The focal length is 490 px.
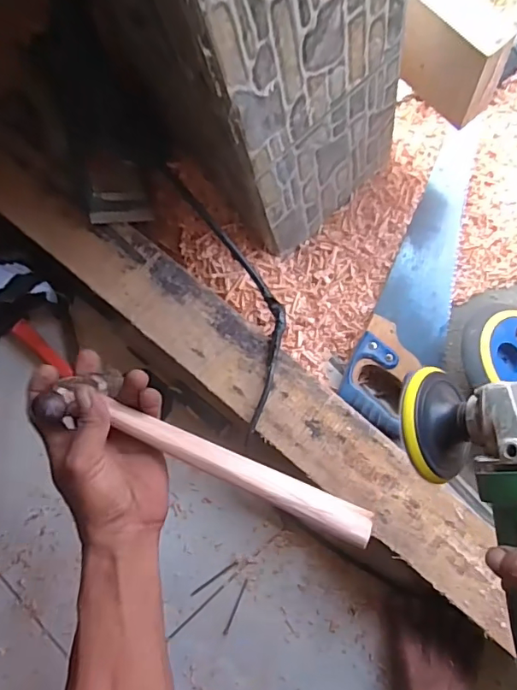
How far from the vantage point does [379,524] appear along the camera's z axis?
49.1 centimetres

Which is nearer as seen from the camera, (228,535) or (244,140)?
(244,140)

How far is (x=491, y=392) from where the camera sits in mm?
325

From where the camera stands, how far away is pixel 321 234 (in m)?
0.693

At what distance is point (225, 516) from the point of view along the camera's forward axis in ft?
1.996

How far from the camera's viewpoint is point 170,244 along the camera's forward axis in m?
0.696

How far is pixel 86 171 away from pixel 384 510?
1.635ft

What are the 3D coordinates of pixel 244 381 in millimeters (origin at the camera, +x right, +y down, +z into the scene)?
(-10, 48, 568)

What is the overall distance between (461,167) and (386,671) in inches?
26.53

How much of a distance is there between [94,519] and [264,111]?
36.9 cm

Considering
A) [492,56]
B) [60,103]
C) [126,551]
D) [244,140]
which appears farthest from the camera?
[60,103]

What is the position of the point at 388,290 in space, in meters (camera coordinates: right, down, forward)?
(0.175, -0.065, 0.642)

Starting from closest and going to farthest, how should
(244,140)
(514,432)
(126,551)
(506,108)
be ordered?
(514,432) → (126,551) → (244,140) → (506,108)

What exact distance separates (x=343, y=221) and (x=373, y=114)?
133 mm

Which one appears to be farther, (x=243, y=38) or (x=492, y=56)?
(x=492, y=56)

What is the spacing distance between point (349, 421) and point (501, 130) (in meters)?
0.543

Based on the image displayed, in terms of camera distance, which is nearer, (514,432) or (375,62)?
(514,432)

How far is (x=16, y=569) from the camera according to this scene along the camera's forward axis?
0.638m

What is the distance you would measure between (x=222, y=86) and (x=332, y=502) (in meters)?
0.336

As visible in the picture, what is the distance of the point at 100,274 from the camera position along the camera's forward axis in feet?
2.094

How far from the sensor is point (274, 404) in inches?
21.75

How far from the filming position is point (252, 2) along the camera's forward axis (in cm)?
39.7

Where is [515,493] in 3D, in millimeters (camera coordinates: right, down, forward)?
(176, 101, 296)
